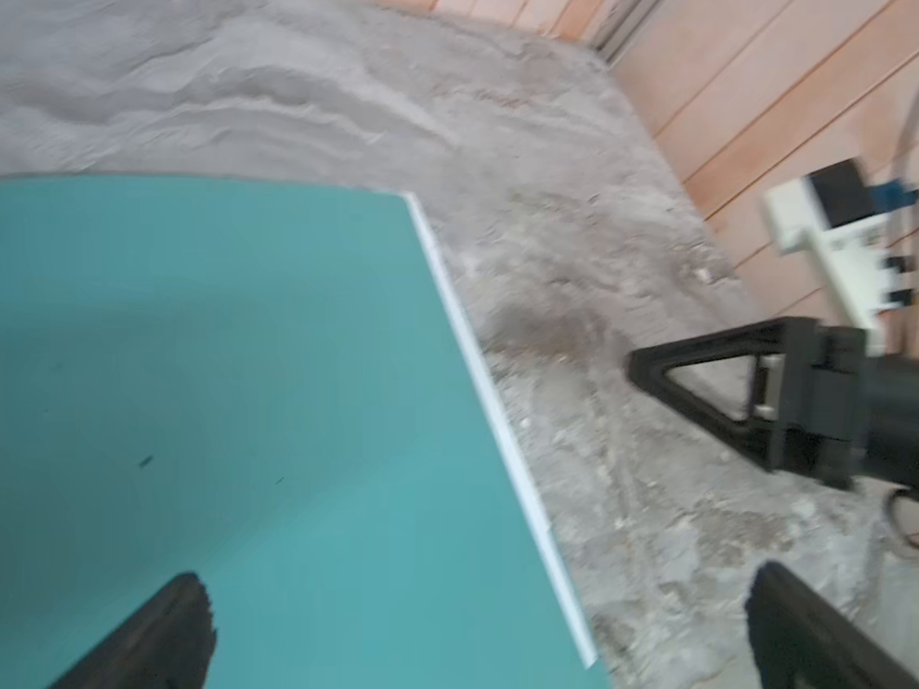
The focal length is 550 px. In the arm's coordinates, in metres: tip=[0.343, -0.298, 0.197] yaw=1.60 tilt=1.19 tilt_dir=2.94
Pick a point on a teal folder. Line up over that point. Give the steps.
Teal folder: at (240, 417)
Spot straight below the gripper: (246, 683)
Gap right in the image ≈ -0.027 m
Gap up in the image ≈ 0.100 m
Image right, in the arm's axes = (cos(yaw), sin(yaw)) = (cos(1.60), sin(1.60)) = (-0.029, 1.000)
Image up, in the arm's axes = (-sin(yaw), cos(yaw)) = (-1.000, -0.029)
Move = gap right × image right + gap up × image up = -0.027 × (-0.029, 1.000) + 0.100 × (-1.000, -0.029) = (-0.099, -0.030) m
New position = tip + move = (0.343, -0.298) + (-0.099, -0.030) = (0.244, -0.328) m
Length of the move = √((-0.099)² + (-0.030)²) = 0.103 m
Lined up already (within 0.02 m)? 0.103 ≥ 0.02, so no
